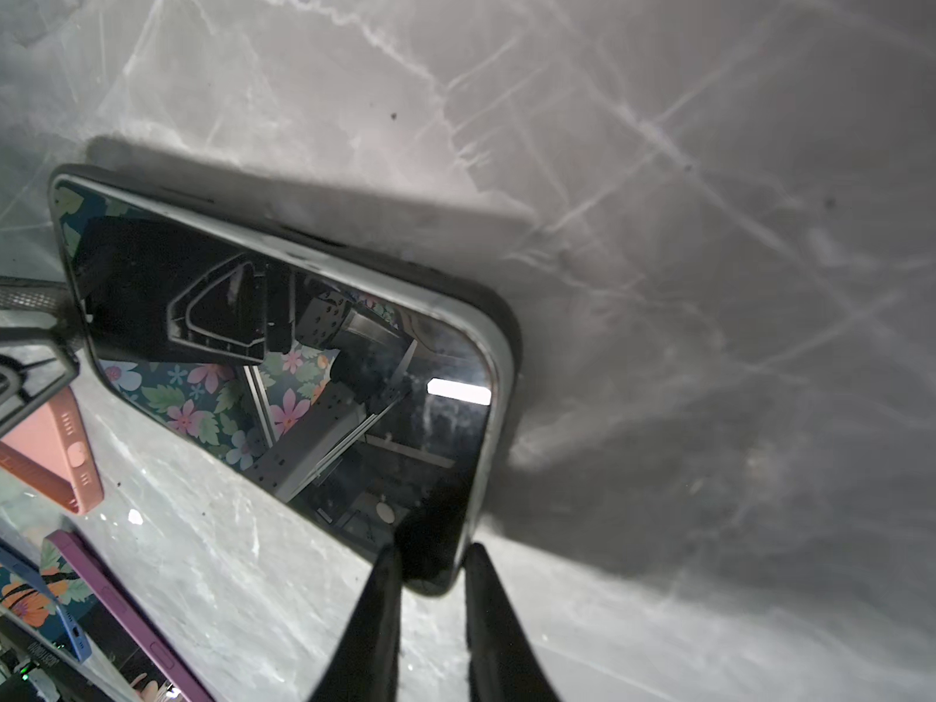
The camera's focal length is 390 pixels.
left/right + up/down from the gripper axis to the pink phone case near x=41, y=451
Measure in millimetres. 213 to the left, then 64 down
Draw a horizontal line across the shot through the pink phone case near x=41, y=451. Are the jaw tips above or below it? below
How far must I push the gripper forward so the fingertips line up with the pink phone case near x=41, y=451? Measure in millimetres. 110
